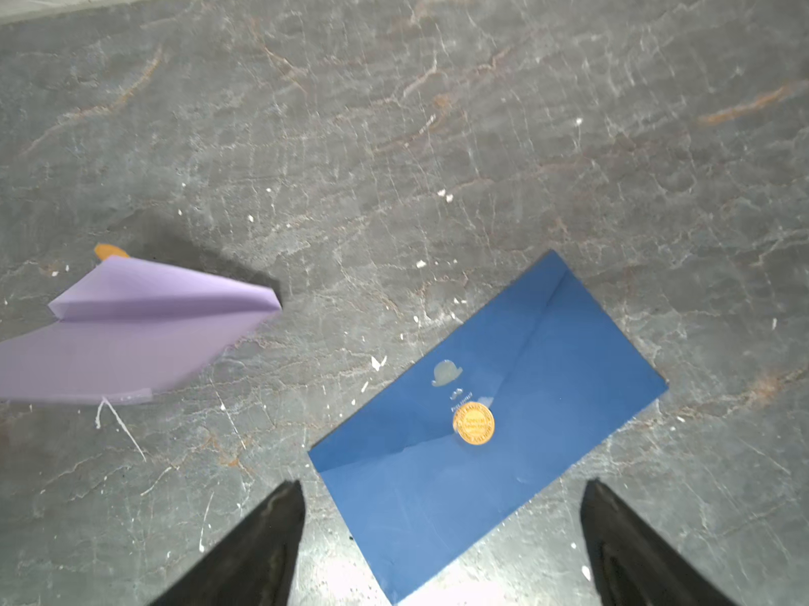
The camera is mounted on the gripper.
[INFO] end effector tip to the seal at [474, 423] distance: 13.6 centimeters
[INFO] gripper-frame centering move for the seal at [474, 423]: Right: 1.7 centimeters and down: 8.1 centimeters
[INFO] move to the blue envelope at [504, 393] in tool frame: Right: 3.7 centimeters, down: 6.5 centimeters and forward: 11.8 centimeters
